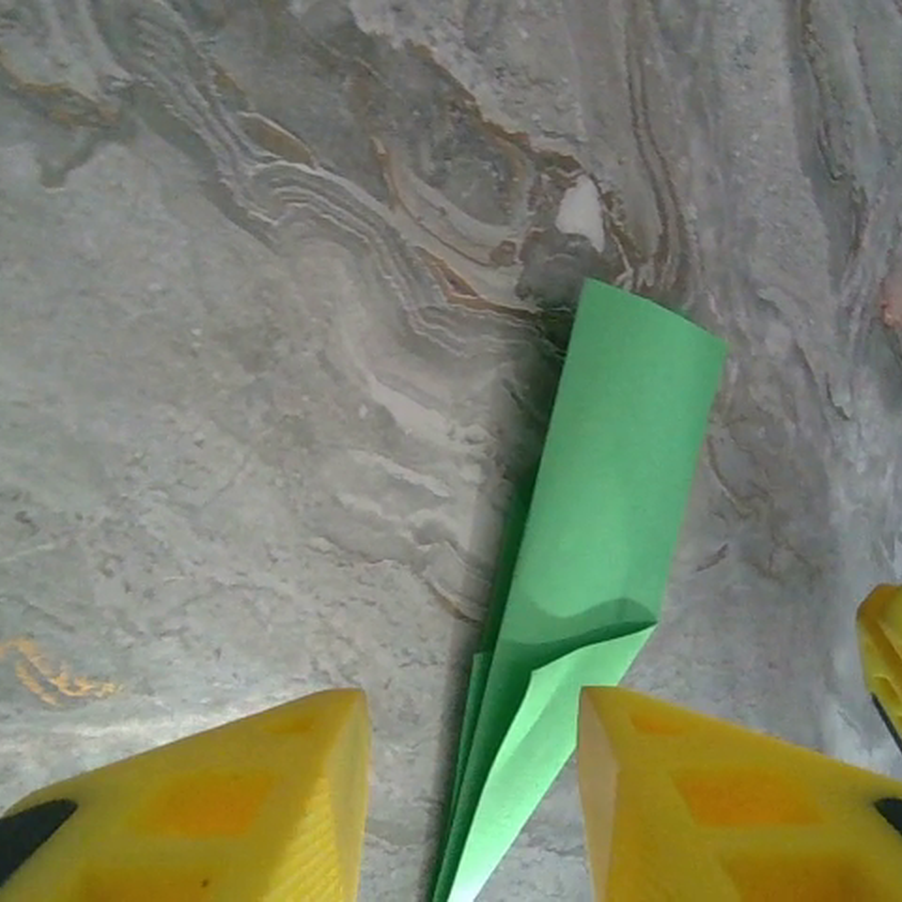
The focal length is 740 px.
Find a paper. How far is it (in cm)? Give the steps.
Pixel: (611, 470)
Edge pixels: (501, 862), (663, 308)
Size in the image = √((663 - 501)² + (862 - 308)²) = 577 px
Real size ≈ 17.1 cm
Depth = focal length × real size / size in the image = 740 × 17.1 / 577 = 21.9 cm
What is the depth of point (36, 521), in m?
0.123
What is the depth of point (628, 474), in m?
0.212
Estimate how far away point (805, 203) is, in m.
0.296
